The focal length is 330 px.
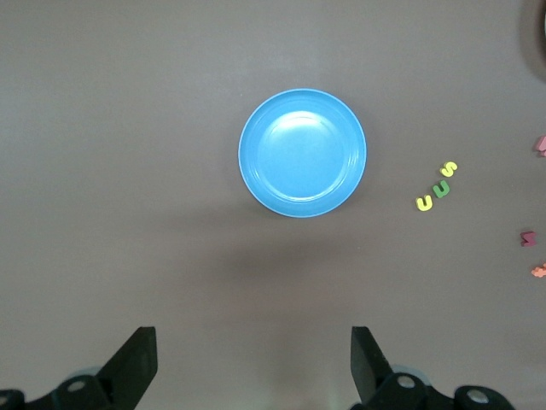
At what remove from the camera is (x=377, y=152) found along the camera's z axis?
53.6cm

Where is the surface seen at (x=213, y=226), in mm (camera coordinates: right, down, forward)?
(-104, 30, 557)

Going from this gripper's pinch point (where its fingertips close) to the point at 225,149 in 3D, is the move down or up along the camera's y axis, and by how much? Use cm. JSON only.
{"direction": "up", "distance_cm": 15.7}

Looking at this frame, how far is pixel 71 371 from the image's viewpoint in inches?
24.00

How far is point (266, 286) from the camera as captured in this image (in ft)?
1.91

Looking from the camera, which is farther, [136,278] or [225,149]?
[136,278]

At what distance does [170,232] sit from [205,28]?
0.33 meters

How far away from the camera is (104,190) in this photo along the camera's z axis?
21.29 inches

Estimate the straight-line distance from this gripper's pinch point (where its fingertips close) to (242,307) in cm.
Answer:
44.2

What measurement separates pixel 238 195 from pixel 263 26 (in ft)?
0.85

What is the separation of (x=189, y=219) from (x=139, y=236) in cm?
9.1

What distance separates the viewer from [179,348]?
1.982 feet

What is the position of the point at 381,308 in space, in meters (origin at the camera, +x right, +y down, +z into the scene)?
(0.191, 0.180, 0.594)

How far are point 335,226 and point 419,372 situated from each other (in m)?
0.34

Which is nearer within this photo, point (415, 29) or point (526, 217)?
point (415, 29)

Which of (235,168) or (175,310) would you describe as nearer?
(235,168)

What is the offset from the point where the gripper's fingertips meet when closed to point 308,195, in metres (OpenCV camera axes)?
(0.064, -0.084, 0.376)

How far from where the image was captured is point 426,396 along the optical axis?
9.8 centimetres

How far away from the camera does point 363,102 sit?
1.703 feet

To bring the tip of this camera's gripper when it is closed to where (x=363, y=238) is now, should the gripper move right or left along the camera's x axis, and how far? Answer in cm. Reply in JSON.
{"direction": "right", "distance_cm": 16.0}

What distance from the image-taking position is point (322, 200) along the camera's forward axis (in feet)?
1.76

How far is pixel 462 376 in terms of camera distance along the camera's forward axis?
2.057 feet

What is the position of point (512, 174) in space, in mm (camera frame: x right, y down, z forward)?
(396, -57, 548)

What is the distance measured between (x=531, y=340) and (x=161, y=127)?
76.3 cm

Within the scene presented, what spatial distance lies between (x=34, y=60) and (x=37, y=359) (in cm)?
51.8
